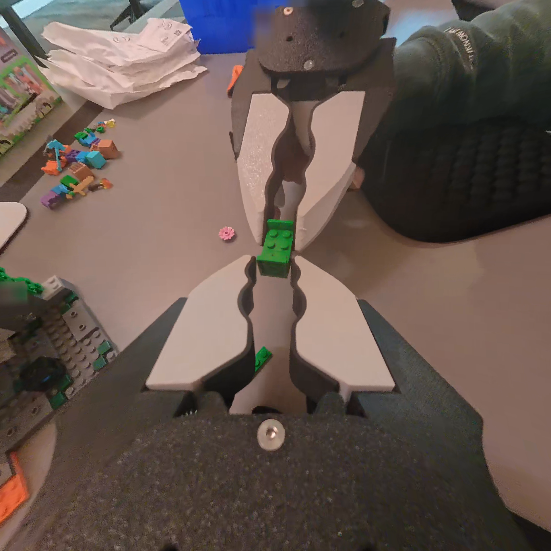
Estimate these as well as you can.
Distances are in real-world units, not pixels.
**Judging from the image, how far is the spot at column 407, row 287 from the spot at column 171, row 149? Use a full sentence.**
The 3D distance between the spot at column 407, row 287 and the spot at column 171, row 149 comes to 318 mm.

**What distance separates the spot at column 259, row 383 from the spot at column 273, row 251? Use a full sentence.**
The 3D distance between the spot at column 259, row 383 and the spot at column 273, row 251 comes to 94 mm.

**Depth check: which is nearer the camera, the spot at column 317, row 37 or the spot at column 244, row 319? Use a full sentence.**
The spot at column 317, row 37 and the spot at column 244, row 319 differ in depth, and the closer of them is the spot at column 244, row 319.

